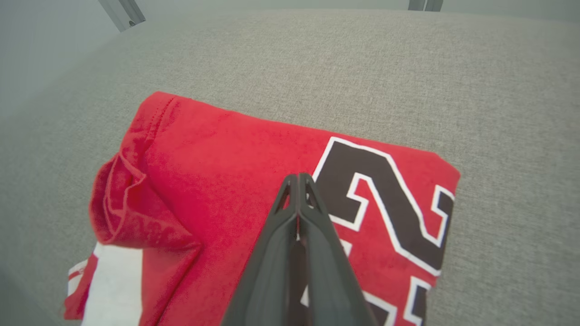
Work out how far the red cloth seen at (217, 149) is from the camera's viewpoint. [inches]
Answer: 5.7
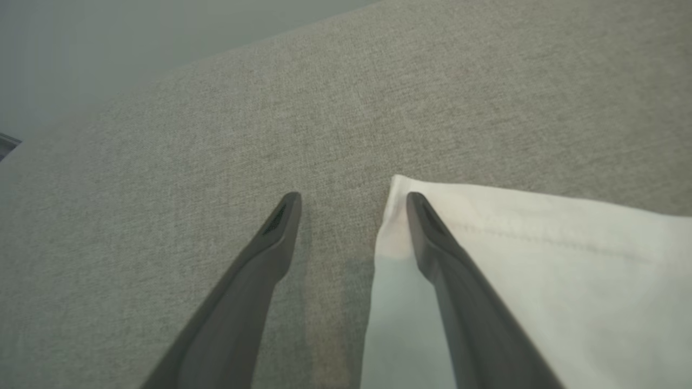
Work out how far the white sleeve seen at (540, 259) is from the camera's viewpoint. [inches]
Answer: 3.7
